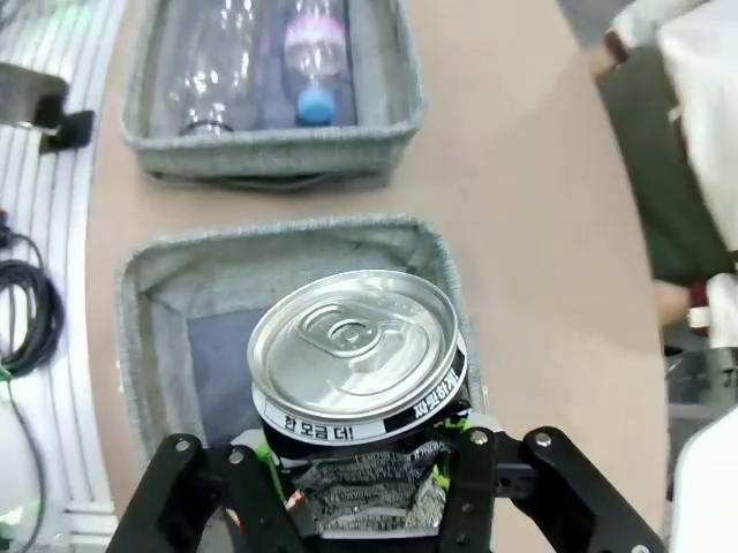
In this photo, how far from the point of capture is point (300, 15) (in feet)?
1.186

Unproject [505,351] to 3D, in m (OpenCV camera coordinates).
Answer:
(0.123, 0.060, 0.363)

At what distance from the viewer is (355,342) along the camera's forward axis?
116 millimetres

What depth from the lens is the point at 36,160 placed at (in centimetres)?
41.2

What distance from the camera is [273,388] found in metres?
0.111

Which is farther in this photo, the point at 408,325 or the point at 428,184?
the point at 428,184

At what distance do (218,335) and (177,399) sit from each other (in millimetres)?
58

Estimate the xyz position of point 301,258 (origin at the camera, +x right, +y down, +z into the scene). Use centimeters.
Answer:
(-5.2, -2.1, 31.6)

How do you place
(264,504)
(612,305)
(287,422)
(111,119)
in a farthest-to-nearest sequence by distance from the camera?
1. (612,305)
2. (111,119)
3. (287,422)
4. (264,504)

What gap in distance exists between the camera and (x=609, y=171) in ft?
1.446

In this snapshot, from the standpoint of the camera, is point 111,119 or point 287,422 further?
point 111,119

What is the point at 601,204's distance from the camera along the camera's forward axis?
16.73 inches

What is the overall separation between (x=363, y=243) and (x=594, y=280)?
260 millimetres

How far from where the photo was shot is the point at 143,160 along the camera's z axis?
0.255 metres

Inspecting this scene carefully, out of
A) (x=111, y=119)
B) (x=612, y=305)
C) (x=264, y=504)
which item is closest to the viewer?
(x=264, y=504)

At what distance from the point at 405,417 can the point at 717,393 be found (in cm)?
209.0

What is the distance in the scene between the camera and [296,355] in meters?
0.117

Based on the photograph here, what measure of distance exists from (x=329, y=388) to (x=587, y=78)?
0.566 m

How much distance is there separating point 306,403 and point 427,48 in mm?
431

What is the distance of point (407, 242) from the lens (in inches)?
11.69

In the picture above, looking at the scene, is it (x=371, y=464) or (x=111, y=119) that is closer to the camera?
(x=371, y=464)

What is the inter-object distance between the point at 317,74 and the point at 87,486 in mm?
511

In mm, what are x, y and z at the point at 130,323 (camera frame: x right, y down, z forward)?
(-148, 23, 229)
